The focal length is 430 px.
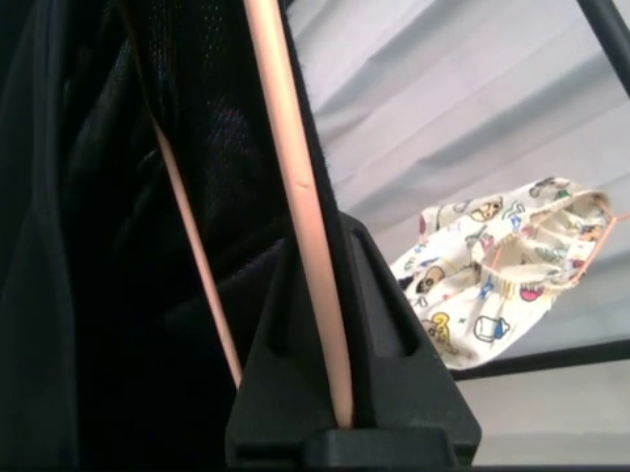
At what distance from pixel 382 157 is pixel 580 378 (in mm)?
893

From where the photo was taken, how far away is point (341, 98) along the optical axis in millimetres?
1579

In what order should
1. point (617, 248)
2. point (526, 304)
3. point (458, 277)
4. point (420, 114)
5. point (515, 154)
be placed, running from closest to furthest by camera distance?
point (526, 304), point (458, 277), point (617, 248), point (515, 154), point (420, 114)

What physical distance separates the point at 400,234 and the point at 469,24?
671mm

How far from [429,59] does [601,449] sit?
45.87 inches

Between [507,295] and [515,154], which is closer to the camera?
[507,295]

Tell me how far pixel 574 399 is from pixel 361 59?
1200 mm

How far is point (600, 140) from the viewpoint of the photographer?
1.045 m

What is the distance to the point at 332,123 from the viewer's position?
164.5cm

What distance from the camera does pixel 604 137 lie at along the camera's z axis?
1038 mm

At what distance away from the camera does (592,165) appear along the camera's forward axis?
1.061 metres

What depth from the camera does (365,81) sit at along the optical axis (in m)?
1.514

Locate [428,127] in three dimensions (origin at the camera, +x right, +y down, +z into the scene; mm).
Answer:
(365, -349, 1396)

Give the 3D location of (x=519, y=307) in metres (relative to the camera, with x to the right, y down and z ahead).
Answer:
(0.222, 0.078, 0.476)

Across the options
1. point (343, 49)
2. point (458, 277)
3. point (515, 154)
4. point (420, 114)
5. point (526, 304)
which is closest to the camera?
point (526, 304)

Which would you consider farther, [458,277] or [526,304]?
[458,277]

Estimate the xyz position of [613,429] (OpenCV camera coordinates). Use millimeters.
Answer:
(714, 464, 1048)

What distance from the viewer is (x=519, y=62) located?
115.7 centimetres

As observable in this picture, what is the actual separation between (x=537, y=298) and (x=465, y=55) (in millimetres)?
1016

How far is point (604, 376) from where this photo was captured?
1045 mm

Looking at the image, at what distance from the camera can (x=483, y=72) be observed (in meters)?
1.235

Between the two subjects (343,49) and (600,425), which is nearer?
(600,425)

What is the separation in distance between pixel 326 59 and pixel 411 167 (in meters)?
0.620
